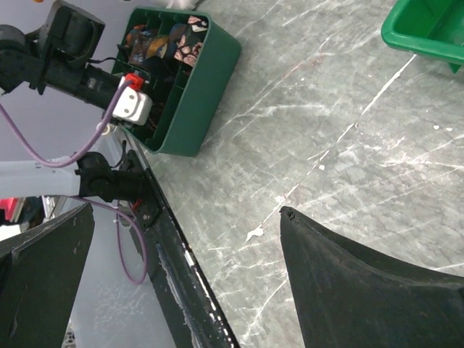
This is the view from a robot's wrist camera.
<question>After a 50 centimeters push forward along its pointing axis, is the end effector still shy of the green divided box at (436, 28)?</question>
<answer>No.</answer>
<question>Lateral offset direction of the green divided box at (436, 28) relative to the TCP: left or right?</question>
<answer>Right.</answer>
